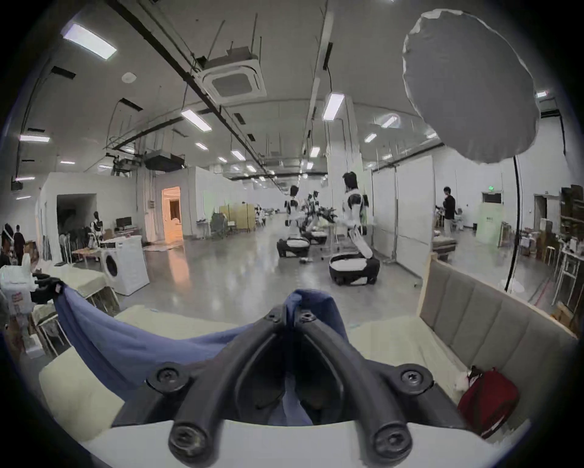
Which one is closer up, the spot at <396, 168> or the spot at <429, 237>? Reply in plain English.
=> Going with the spot at <429, 237>.
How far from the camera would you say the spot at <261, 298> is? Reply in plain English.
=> Approximately 6.8 ft.
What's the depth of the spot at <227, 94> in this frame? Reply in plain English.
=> It's roughly 7.5 ft from the lens.
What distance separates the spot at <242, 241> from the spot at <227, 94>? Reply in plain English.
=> About 14.9 ft, straight-line.
